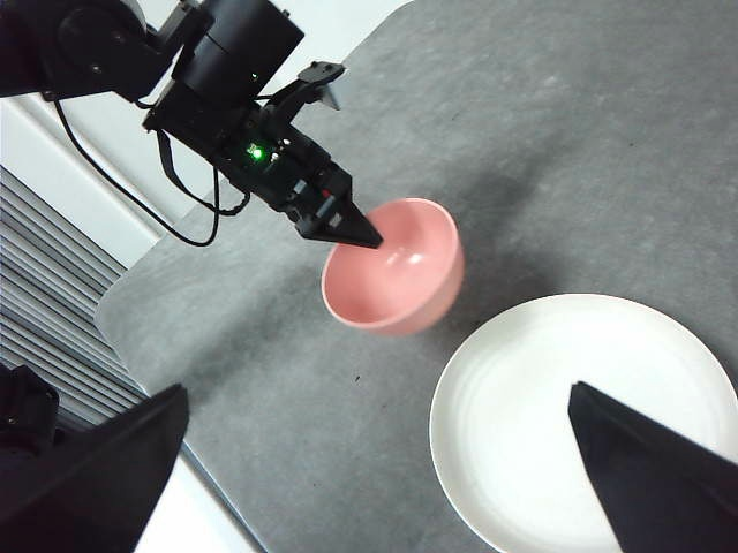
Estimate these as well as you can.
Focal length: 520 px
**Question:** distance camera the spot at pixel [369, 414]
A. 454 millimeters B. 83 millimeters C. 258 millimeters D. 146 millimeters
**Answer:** A. 454 millimeters

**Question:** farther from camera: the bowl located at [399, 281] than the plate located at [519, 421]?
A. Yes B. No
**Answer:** A. Yes

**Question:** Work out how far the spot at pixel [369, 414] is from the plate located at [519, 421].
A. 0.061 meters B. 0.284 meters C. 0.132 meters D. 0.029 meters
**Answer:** C. 0.132 meters

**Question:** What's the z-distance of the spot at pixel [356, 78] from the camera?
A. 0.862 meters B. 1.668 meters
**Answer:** A. 0.862 meters

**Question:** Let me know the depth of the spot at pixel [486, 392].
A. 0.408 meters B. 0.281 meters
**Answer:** A. 0.408 meters

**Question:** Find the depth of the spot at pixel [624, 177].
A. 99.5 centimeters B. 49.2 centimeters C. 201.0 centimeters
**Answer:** B. 49.2 centimeters

